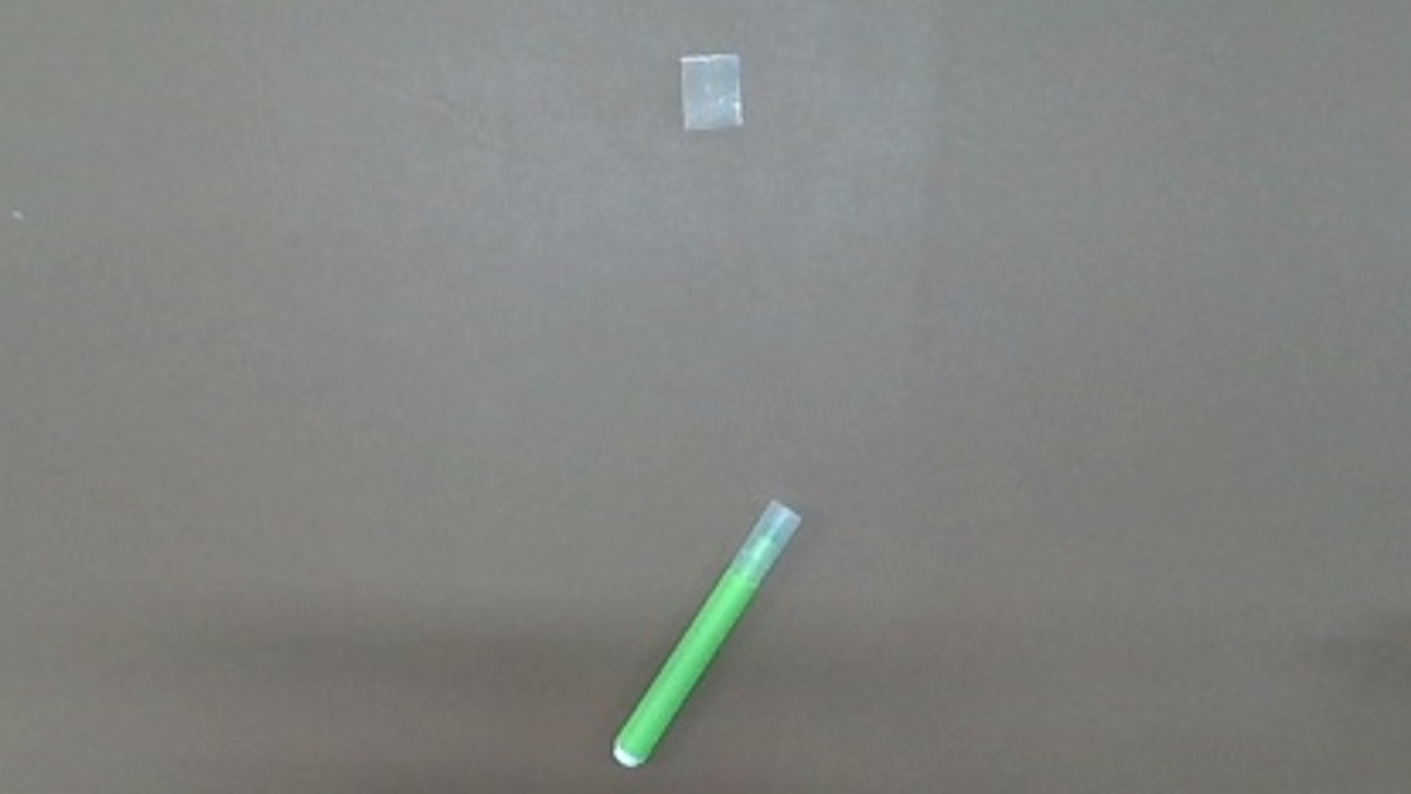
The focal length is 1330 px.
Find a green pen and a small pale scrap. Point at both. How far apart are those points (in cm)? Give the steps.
Green pen: at (669, 693), depth ≈ 56.6 cm
Small pale scrap: at (707, 73), depth ≈ 54.6 cm
Offset across the image ≈ 26.0 cm
Depth offset = 56.6 − 54.6 = 2.0 cm
Distance = √(offset across the image² + depth offset²) = √(26.0² + 2.0²) = 26.1 cm
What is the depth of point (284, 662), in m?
0.587
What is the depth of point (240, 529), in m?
0.581
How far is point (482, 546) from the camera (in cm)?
57.5
